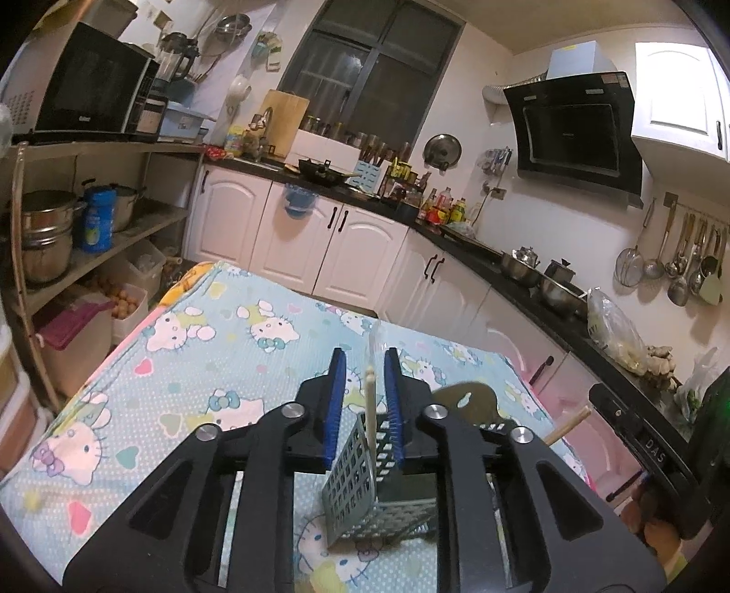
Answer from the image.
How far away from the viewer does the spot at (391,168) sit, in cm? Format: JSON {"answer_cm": 192.1}
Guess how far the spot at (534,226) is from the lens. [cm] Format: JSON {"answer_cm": 135.3}
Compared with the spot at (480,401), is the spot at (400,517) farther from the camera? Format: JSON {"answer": false}
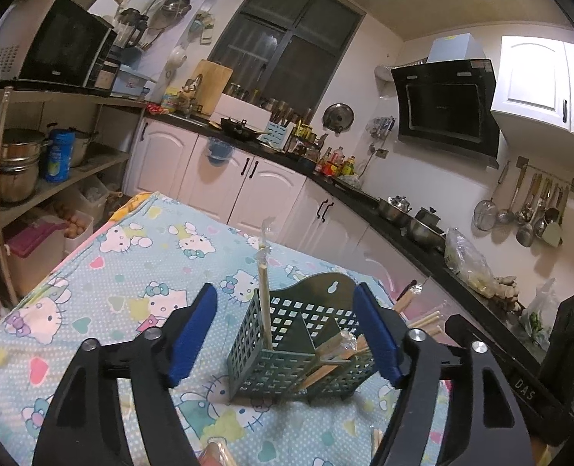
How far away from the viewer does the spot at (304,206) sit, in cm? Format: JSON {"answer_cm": 158.9}
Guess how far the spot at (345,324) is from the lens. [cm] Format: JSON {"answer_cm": 29.6}
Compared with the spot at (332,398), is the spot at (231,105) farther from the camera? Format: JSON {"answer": true}
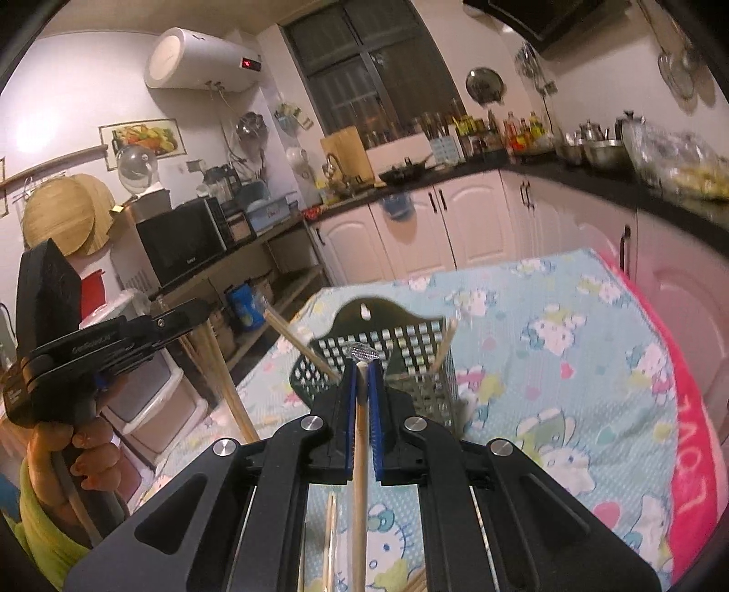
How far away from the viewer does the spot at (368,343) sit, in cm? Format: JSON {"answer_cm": 33.5}
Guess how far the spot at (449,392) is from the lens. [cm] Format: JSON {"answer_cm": 24.9}
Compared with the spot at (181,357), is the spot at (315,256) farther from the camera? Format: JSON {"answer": true}
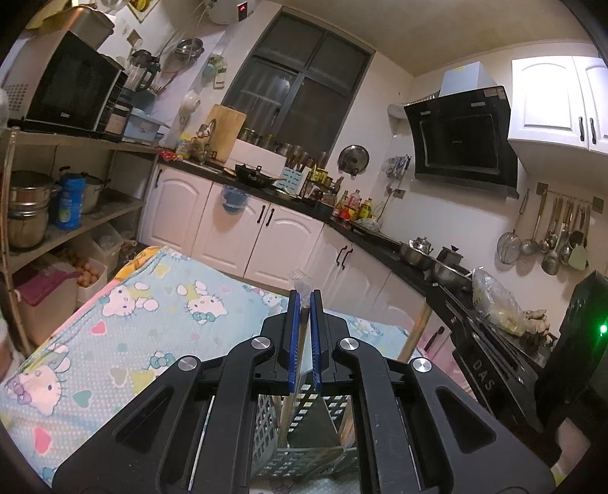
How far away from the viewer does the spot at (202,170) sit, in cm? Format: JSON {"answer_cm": 134.9}
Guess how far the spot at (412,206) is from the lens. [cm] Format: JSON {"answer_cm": 164.9}
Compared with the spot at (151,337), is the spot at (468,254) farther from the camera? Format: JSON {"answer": true}
